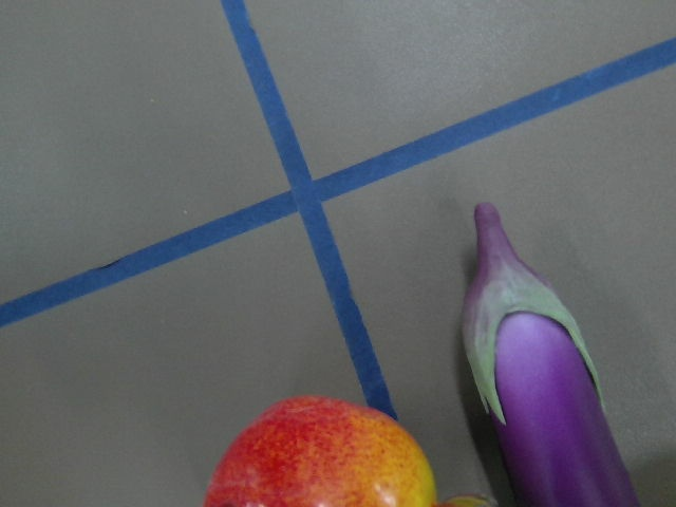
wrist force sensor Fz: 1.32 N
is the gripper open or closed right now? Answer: Can't tell, no gripper fingers are visible in the image.
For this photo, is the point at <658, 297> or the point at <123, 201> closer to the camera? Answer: The closer one is the point at <658, 297>.
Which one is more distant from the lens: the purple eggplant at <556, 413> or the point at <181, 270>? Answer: The point at <181, 270> is more distant.
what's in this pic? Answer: A purple eggplant and a red-yellow fruit, both cut off by the bottom edge, on a grey surface marked with crossing blue tape.
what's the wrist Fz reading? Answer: 1.32 N
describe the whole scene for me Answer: Two strips of blue tape cross on a plain grey surface, splitting it into four areas. A purple eggplant with a green and purple stem end lies at the lower right, and a round red and yellow fruit sits at the bottom center. Both run out of frame at the bottom, and a bit of something yellowish-green shows between them.
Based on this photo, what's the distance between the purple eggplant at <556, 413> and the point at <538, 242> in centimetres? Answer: 6.7 cm
